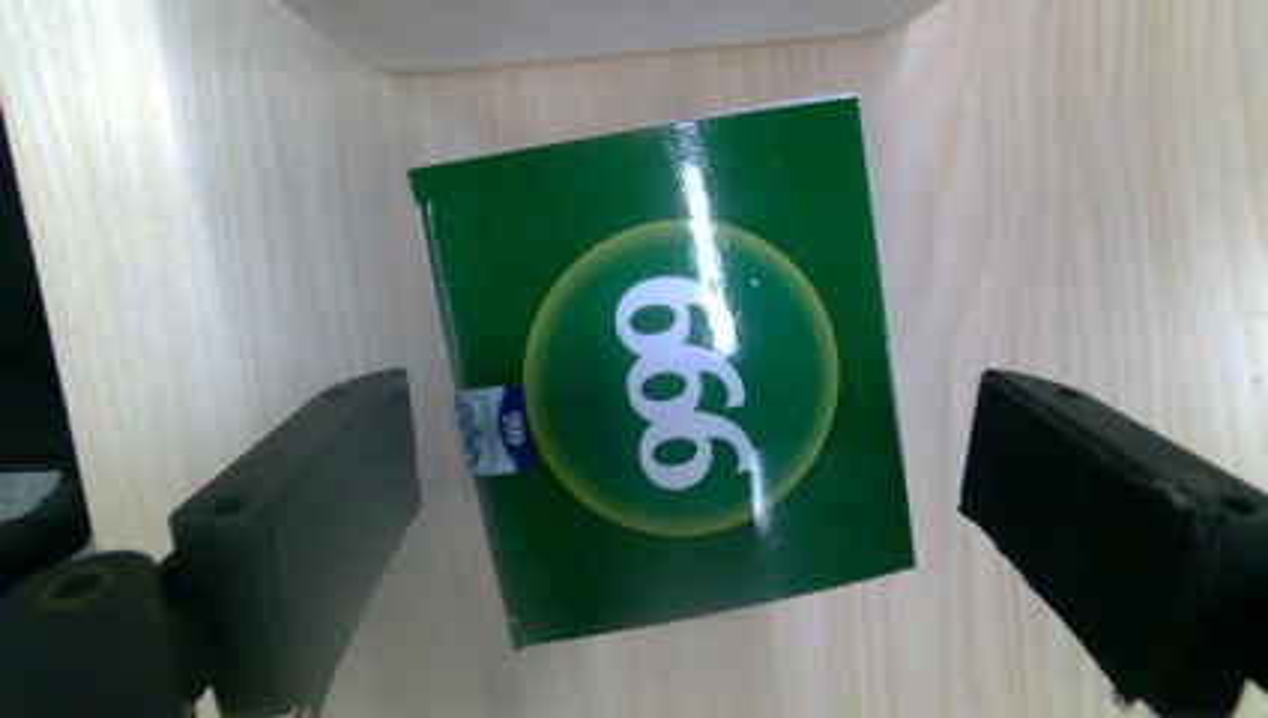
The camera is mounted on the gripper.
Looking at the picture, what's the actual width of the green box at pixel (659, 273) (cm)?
7.4 centimetres
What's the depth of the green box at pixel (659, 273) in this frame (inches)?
4.3 inches
